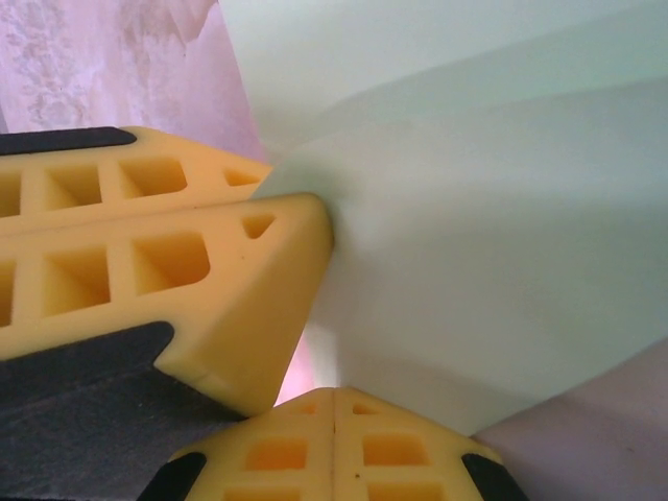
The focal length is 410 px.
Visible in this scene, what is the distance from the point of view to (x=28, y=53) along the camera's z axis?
0.258 m

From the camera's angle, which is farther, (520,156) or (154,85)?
(154,85)

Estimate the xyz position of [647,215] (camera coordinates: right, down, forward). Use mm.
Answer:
(32, -4, 42)

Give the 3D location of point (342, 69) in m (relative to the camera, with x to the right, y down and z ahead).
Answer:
(0.001, -0.030, 0.067)

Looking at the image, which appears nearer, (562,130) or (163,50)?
(562,130)

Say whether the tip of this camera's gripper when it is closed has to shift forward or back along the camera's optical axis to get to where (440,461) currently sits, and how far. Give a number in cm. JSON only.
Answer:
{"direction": "back", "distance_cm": 3.2}

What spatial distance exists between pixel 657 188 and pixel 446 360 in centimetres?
3.8

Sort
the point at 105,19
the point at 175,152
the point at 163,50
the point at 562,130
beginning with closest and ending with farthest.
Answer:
the point at 562,130
the point at 175,152
the point at 163,50
the point at 105,19

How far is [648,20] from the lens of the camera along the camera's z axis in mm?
38

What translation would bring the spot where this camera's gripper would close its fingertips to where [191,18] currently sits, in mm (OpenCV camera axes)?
(-35, -93, 5)

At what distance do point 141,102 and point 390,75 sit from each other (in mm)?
108

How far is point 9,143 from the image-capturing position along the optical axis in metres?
0.062

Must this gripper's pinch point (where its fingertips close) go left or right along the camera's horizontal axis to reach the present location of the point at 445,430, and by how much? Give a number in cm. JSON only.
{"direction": "right", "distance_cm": 1.8}

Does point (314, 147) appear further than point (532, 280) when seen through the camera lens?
Yes

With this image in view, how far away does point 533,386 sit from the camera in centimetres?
5.6

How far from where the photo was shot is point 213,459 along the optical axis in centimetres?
6.2

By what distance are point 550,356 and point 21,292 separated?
0.216ft

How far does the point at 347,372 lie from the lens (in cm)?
8.7

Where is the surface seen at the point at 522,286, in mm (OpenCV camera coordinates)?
(25, 4, 54)

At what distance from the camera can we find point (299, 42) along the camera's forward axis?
7.3cm

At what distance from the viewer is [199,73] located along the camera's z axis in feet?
0.336

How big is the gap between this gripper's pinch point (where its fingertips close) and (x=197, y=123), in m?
0.081

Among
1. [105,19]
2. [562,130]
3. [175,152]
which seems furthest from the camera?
[105,19]

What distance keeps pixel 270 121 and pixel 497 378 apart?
0.064m

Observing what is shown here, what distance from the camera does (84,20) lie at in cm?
16.1

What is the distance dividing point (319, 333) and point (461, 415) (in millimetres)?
35

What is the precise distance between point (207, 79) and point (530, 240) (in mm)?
85
